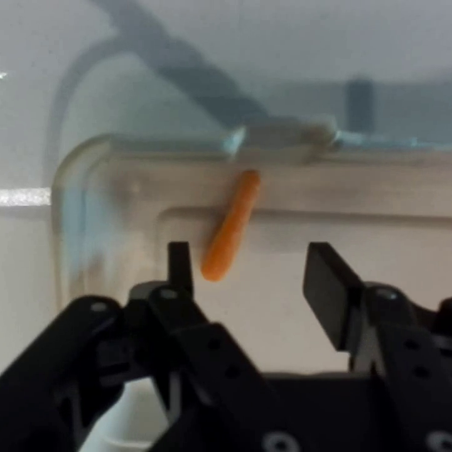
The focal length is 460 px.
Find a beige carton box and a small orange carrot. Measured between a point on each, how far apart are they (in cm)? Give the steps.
Beige carton box: at (392, 270), depth ~ 18.9 cm
Small orange carrot: at (231, 225), depth ~ 17.6 cm
Offset in the image plane ~ 7.0 cm
Depth offset = 18.9 - 17.6 = 1.3 cm
Total distance = sqrt(offset in the image plane**2 + depth offset**2) = sqrt(7.0**2 + 1.3**2) = 7.1 cm
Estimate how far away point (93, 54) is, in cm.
15.9
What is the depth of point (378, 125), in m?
0.17
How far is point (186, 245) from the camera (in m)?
0.16
